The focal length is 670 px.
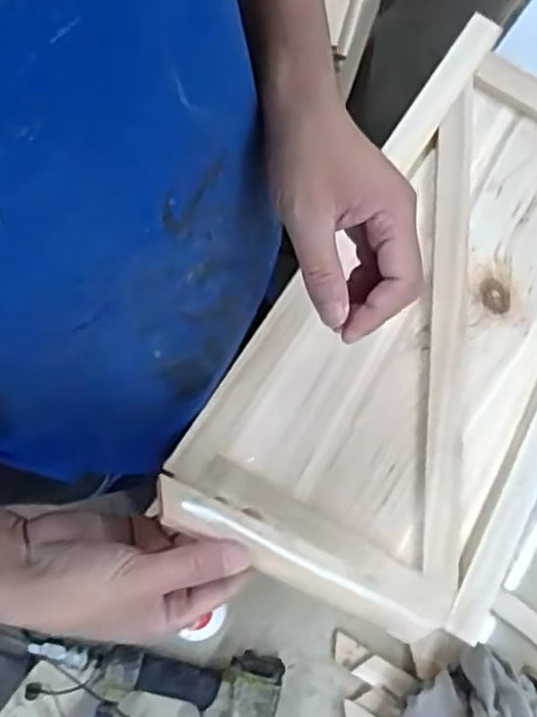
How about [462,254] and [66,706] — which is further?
[66,706]

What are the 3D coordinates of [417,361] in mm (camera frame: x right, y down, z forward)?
(116, 6, 520)

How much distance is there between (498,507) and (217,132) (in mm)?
332

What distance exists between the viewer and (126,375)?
42.6 cm

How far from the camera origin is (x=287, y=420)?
50.6 centimetres

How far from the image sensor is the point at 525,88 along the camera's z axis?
59.4cm

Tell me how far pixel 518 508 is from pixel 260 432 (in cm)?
20.4

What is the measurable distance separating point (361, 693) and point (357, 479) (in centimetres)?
30.8

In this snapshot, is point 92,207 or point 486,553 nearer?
point 92,207

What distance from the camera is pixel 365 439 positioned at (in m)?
0.506

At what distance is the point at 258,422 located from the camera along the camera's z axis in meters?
0.499

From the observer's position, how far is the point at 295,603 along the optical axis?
695mm

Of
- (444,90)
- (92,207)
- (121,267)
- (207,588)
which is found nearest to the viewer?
(92,207)

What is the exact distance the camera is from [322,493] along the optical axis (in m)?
0.492

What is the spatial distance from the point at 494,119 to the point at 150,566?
1.502 ft

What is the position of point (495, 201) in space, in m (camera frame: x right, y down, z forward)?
(0.188, -0.126, 0.562)

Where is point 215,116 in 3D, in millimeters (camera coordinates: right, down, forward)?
(-26, -117, 345)

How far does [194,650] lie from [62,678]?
0.444 feet

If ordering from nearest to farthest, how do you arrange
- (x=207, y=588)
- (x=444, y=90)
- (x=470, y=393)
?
(x=207, y=588), (x=470, y=393), (x=444, y=90)

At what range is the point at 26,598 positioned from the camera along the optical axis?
0.344 metres

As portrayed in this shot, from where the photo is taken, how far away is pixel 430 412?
507 millimetres
